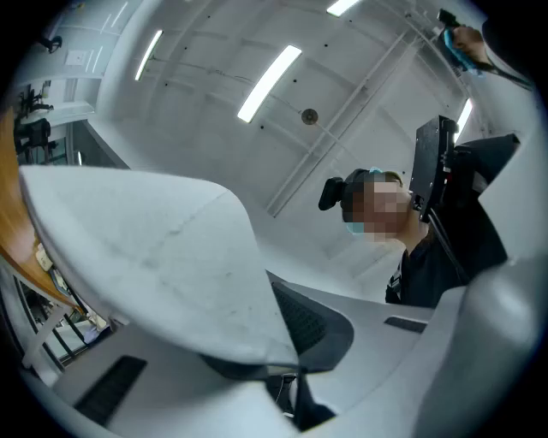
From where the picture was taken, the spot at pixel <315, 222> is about 7.6 feet away.
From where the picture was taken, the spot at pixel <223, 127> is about 6.8 feet away.
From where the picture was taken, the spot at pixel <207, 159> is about 7.9 feet away.
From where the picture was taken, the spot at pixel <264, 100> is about 3.8 feet away.
